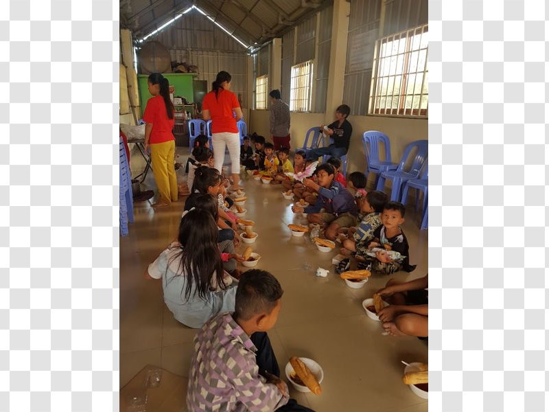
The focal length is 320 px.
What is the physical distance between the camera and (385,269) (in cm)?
247

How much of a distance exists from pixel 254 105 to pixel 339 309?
12616 mm

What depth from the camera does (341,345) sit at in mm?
1763

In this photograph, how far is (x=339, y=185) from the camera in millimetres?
3472

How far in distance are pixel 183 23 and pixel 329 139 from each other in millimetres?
10338

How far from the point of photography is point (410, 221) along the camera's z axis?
3800 millimetres

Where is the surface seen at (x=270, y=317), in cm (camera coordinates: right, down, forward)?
(-1, 41, 117)

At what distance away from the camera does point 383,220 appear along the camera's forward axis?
2439mm

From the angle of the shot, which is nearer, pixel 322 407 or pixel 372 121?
pixel 322 407

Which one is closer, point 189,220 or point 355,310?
point 189,220

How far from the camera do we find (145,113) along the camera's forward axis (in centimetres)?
386

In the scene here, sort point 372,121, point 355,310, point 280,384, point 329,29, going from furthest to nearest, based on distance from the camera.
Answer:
point 329,29 > point 372,121 > point 355,310 > point 280,384

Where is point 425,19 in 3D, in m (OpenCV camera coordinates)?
(1.91, -2.36, 4.08)

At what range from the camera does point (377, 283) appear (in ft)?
7.86

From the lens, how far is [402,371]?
1604 mm

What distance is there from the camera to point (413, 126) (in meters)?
4.33

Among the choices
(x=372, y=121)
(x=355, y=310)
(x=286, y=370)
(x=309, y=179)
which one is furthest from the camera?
(x=372, y=121)

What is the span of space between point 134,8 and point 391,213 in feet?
29.1

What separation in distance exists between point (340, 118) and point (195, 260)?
14.5 feet

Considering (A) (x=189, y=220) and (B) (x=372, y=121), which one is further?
(B) (x=372, y=121)

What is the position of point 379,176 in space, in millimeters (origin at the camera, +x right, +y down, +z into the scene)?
(1443, -402, 4437)

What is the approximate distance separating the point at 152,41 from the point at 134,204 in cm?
1053

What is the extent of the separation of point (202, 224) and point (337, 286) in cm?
120
